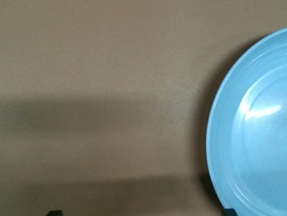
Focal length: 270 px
[request] Can you tell how far the blue plate near (221, 128) is from the camera?
[reply] Approx. 219 millimeters
[request] I want to know how far the surface at (20, 179) is from the camera.
[reply] Approx. 227 millimeters
[request] Measure how far the surface at (146, 196) and the blue plate near (221, 128) are from each other.
[reply] Approx. 89 millimeters
[request] Tell me the distance between the camera and the surface at (128, 13).
[reply] Approx. 231 millimeters
[request] Tell me how far it is between the surface at (128, 13) and the surface at (24, 65).
[reply] Approx. 97 millimeters
[request] What distance is there between the surface at (20, 179) and the surface at (204, 37)?
[reply] Approx. 199 millimeters
[request] Quick check: how far is the surface at (279, 131) from the surface at (223, 24)?
[reply] Approx. 109 millimeters
